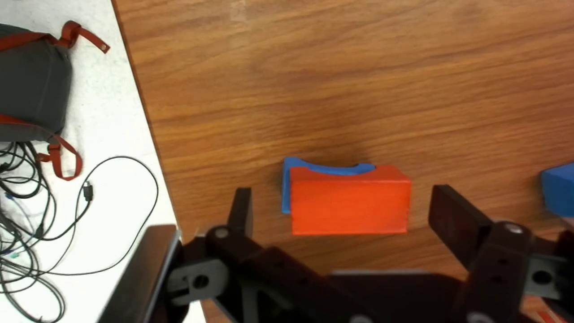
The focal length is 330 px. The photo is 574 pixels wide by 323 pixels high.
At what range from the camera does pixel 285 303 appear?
80 millimetres

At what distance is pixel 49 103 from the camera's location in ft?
2.757

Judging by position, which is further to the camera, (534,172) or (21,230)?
(21,230)

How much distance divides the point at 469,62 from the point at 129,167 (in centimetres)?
93.2

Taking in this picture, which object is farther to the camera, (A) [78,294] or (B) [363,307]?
(A) [78,294]

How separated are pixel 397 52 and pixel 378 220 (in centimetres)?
10.7

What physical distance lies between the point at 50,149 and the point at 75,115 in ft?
0.395

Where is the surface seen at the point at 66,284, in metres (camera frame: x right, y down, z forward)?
(-0.689, 0.379, 1.026)

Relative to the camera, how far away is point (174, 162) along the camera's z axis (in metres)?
0.221

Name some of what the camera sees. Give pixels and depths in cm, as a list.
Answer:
- floor [107, 111]: 91.4 cm
- red-strapped dark bag [36, 85]: 80.6 cm

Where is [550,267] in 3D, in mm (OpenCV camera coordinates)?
(89, 35, 111)

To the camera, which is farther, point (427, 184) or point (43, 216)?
point (43, 216)

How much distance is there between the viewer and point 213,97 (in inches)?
8.34

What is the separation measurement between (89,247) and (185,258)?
1.076 m

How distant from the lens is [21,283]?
3.360 ft

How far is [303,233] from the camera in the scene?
0.180m

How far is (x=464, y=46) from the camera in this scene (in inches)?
8.14

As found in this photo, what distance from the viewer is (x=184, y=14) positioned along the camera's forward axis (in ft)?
0.658
